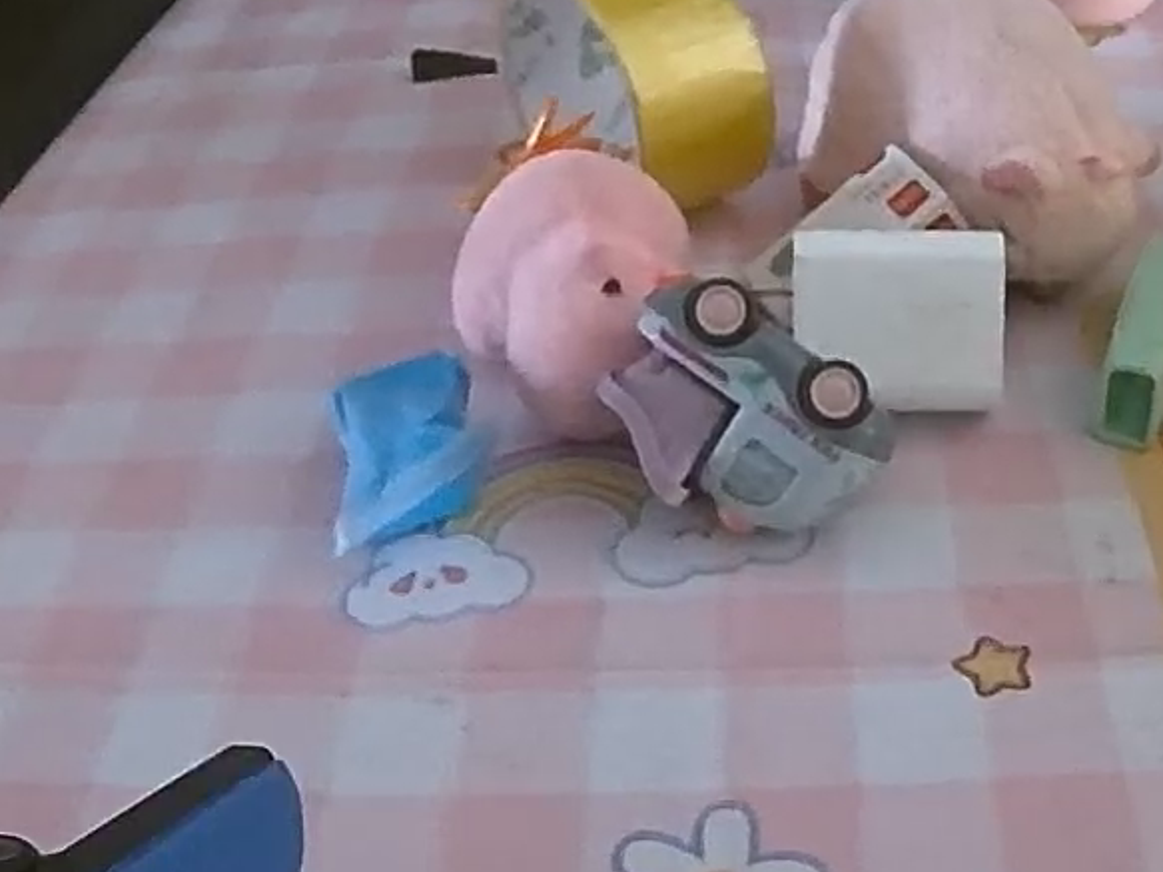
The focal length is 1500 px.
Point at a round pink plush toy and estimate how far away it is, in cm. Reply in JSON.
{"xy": [565, 278], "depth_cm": 34.5}
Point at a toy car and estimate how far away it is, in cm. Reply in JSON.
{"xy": [765, 398], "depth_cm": 31.0}
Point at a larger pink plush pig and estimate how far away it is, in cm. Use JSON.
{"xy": [964, 118], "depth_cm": 37.9}
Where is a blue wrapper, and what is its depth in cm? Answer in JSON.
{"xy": [395, 447], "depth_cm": 33.1}
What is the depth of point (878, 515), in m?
0.339
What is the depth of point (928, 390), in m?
0.354
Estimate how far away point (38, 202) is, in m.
0.469
